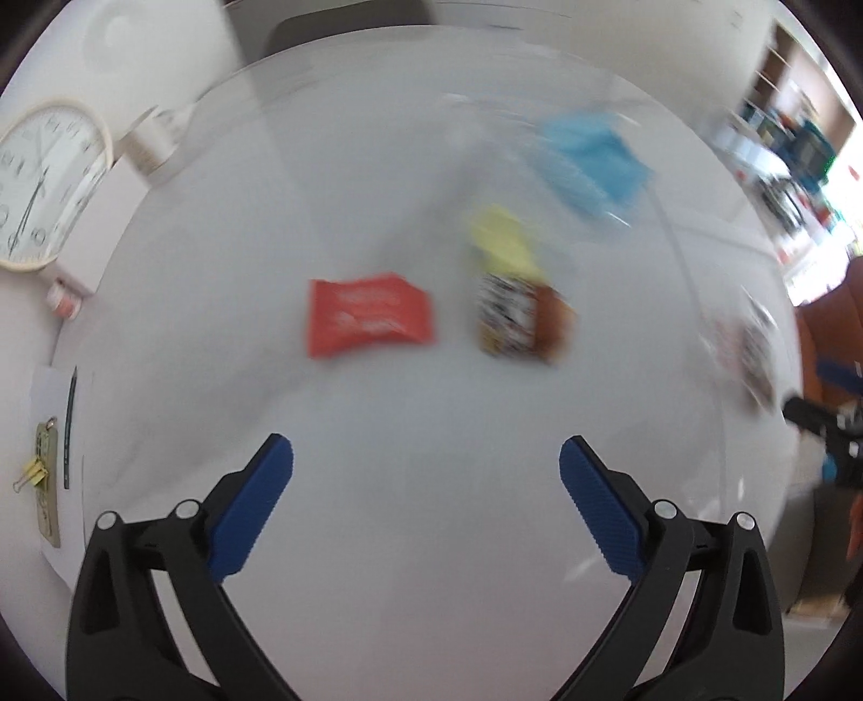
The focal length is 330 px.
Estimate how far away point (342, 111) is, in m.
0.34
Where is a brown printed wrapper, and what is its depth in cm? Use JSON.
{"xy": [524, 321], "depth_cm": 19.7}
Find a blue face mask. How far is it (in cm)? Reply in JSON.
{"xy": [591, 157], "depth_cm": 22.6}
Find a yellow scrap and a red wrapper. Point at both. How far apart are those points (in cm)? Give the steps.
Yellow scrap: at (502, 243), depth: about 21.2 cm
Red wrapper: at (370, 316), depth: about 20.4 cm
Gap in the image plane: about 10.0 cm
Depth gap = 21.2 - 20.4 = 0.8 cm
Distance = sqrt(gap in the image plane^2 + depth gap^2) = sqrt(10.0^2 + 0.8^2) = 10.0 cm
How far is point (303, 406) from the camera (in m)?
0.21
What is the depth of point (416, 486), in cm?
18.6
